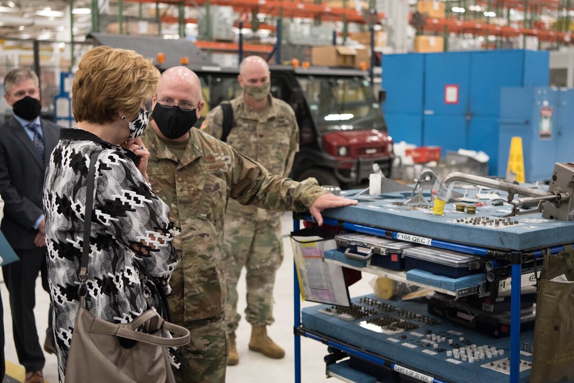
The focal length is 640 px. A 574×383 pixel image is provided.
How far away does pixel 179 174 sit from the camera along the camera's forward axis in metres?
2.49

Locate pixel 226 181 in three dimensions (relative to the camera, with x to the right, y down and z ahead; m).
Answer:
(-0.25, -0.04, 2.62)

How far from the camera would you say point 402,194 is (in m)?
3.08

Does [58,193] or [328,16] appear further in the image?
[328,16]

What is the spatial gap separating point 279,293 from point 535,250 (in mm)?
3308

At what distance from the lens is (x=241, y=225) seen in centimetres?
400

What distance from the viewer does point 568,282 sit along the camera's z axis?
218 centimetres

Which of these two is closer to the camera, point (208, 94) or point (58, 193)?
point (58, 193)

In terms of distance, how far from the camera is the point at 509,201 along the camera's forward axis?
103 inches

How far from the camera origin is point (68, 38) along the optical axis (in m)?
18.6

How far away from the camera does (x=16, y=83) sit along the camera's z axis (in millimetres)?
3535

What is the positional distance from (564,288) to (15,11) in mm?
20945

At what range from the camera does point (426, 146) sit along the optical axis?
10.5m

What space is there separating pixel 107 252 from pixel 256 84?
263 centimetres

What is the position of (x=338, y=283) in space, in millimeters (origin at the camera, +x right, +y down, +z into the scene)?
(222, 396, 2781)

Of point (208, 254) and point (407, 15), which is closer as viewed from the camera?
point (208, 254)

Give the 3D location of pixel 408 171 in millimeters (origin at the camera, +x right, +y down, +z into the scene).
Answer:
(1654, -276, 8750)

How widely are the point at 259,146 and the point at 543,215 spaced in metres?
2.16

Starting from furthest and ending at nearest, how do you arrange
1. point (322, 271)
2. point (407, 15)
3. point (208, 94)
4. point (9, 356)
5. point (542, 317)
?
1. point (407, 15)
2. point (208, 94)
3. point (9, 356)
4. point (322, 271)
5. point (542, 317)

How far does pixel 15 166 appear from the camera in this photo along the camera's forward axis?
3527mm

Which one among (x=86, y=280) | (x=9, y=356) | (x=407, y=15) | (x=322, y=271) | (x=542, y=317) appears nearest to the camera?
(x=86, y=280)

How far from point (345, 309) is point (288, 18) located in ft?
46.6

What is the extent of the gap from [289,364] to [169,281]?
1763mm
